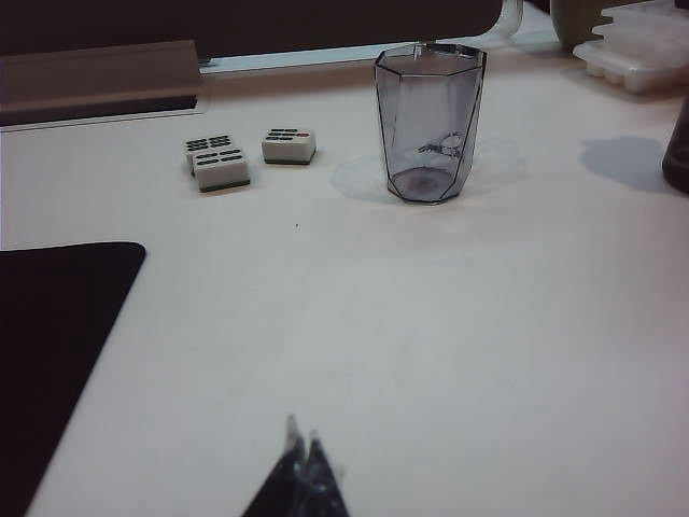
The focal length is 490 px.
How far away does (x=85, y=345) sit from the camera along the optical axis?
0.277 metres

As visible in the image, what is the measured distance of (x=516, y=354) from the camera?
261 mm

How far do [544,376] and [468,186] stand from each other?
0.198 metres

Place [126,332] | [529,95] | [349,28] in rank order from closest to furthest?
1. [126,332]
2. [529,95]
3. [349,28]

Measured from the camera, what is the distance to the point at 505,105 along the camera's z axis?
0.549 m

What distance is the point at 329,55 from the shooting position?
728mm

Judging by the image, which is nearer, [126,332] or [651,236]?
[126,332]

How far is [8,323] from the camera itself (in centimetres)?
29.4

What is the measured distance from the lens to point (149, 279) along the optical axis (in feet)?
1.067

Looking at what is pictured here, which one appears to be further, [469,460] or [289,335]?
[289,335]

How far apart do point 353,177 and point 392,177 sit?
52mm

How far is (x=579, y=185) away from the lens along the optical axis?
399 mm

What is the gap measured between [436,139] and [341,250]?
0.344ft

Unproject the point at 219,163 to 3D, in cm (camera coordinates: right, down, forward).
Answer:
(-11.1, -7.9, 41.4)

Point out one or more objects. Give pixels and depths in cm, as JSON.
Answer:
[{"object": "white table", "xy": [452, 357], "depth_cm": 26.1}]

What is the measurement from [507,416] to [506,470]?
27 millimetres

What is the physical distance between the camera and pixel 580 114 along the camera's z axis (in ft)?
1.693

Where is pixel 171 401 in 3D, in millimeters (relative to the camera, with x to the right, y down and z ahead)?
(-90, 72, 246)
